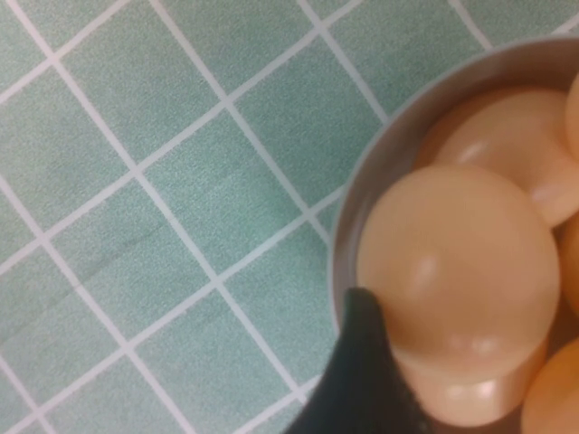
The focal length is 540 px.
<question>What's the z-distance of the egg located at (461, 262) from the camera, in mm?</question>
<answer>111 mm</answer>
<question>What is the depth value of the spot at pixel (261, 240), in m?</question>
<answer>0.188 m</answer>
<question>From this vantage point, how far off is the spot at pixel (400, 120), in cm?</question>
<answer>14.3 cm</answer>
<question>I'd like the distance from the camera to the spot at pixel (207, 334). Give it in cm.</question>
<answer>19.1 cm</answer>
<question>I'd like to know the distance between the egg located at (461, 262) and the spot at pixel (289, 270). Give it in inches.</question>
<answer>3.3 in</answer>
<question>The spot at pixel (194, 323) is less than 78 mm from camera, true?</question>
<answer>No</answer>
